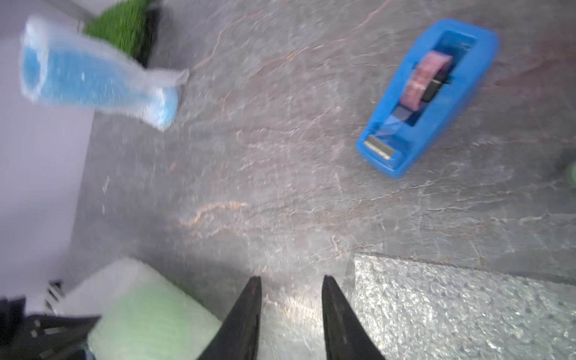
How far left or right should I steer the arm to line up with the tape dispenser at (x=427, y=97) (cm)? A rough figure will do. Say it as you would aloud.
Right by eleven centimetres.
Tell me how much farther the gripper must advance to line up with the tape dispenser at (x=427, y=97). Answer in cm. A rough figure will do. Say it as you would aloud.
Eleven centimetres.
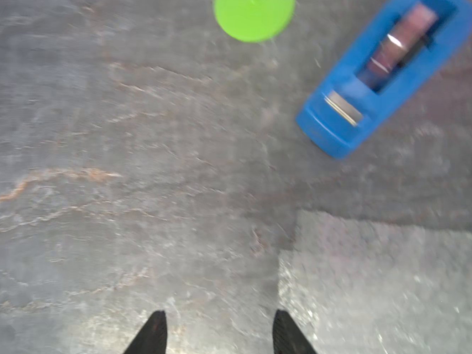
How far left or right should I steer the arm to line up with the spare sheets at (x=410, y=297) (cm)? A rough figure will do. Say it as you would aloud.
Right by fourteen centimetres.
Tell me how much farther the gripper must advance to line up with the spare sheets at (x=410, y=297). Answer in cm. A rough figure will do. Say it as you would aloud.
Six centimetres.
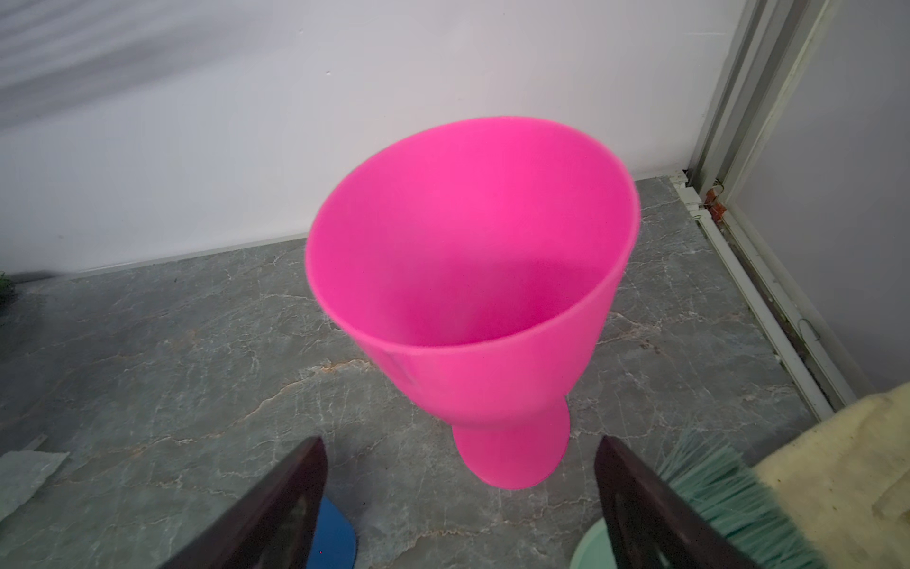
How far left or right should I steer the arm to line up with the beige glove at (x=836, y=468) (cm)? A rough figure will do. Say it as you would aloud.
Right by eighteen centimetres.
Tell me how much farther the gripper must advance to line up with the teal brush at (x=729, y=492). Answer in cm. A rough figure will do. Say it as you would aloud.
Three centimetres.
